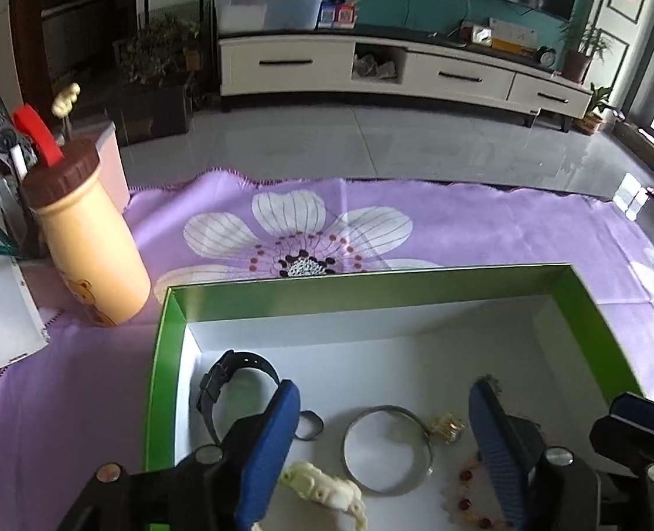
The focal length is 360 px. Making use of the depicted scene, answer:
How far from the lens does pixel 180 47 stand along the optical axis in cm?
138.9

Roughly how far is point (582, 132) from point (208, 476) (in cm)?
266.8

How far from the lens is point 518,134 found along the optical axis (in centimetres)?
165.9

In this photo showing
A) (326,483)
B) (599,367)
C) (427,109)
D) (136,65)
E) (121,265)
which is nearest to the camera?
(326,483)

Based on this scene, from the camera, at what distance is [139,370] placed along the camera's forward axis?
236 millimetres

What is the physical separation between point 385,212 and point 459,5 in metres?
1.860

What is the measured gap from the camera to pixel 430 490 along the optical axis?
0.596ft

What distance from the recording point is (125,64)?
1.336 meters

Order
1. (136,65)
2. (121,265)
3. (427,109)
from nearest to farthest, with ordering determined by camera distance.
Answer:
(121,265), (136,65), (427,109)

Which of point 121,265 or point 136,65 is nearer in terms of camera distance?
point 121,265

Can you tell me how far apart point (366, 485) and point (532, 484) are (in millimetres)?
155

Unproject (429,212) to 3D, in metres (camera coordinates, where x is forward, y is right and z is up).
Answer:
(0.374, 0.109, 0.059)

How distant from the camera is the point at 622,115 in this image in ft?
6.014

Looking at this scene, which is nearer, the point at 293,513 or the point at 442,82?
the point at 293,513

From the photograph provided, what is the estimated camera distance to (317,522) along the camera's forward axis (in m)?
0.168

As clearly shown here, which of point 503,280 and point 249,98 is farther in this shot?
point 249,98

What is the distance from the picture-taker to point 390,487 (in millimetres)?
184

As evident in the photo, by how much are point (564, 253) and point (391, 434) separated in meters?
0.292

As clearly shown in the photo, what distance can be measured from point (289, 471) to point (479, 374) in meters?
0.155

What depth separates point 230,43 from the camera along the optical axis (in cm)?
133.0

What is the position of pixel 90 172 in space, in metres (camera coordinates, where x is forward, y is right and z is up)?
(0.195, -0.158, 0.063)

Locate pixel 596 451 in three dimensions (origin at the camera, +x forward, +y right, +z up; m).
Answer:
(0.102, 0.109, -0.076)

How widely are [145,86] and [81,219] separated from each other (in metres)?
1.551
